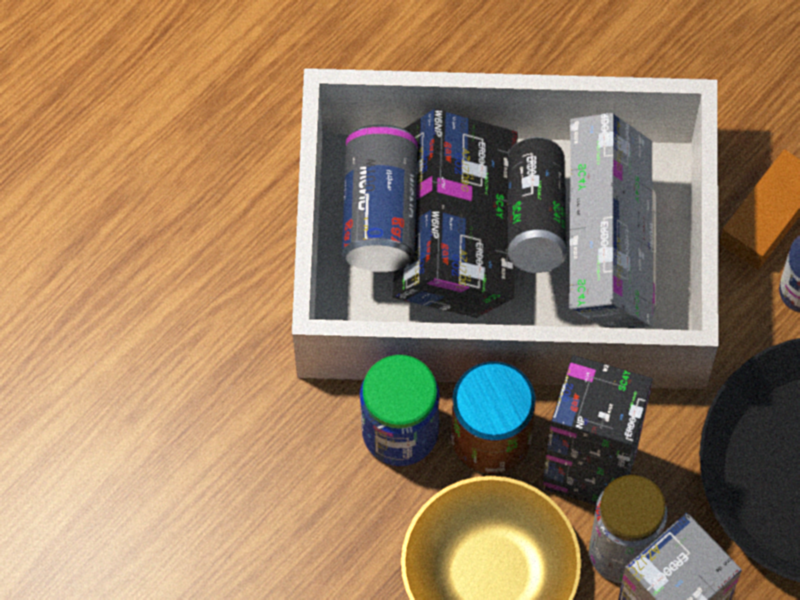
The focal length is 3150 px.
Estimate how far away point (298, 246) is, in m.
2.843
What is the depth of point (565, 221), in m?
2.848
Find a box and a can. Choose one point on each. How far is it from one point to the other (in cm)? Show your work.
Box: pixel (594, 429), depth ≈ 269.7 cm
Can: pixel (492, 417), depth ≈ 279.5 cm
Gap across the image ≈ 8.5 cm
Depth gap = 279.5 - 269.7 = 9.8 cm
Straight-line distance = sqrt(gap across the image^2 + depth gap^2) = sqrt(8.5^2 + 9.8^2) = 13.0 cm
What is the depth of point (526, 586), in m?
2.851
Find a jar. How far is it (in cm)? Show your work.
Location: (625, 524)
Edge pixels: (597, 503), (648, 546)
Apparent size = sqrt((648 - 597)^2 + (546 - 503)^2) = 67 px
Real size ≈ 5.9 cm
Depth = focal length * real size / apparent size = 3150 * 5.9 / 67 = 277.4 cm
